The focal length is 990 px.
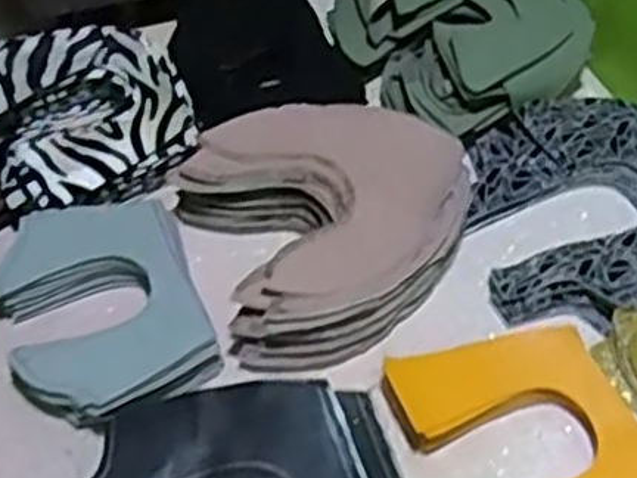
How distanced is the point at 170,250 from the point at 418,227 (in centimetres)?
16.0

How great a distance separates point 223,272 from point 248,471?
18.6 centimetres

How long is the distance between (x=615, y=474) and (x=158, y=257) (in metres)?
0.304

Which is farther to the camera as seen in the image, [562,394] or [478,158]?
[478,158]

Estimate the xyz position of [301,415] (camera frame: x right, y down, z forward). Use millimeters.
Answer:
(-10, 100, 563)

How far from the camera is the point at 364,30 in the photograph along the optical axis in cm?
78.4

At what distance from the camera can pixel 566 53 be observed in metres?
0.740

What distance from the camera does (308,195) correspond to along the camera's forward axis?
67.0 centimetres

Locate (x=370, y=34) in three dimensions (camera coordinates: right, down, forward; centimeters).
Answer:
(4.1, -15.8, 76.6)

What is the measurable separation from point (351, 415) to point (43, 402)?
0.597 ft

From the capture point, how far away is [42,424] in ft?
1.971

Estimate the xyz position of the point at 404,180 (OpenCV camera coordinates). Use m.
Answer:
(0.057, -0.039, 0.659)

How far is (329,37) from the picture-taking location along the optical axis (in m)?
0.822

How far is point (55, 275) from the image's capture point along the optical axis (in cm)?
63.5

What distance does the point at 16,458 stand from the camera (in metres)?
0.585

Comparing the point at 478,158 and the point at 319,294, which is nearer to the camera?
the point at 319,294

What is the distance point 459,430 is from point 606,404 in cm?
8.7

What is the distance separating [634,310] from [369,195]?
183mm

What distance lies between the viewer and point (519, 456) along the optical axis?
0.597 meters

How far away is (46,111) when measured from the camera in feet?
2.430
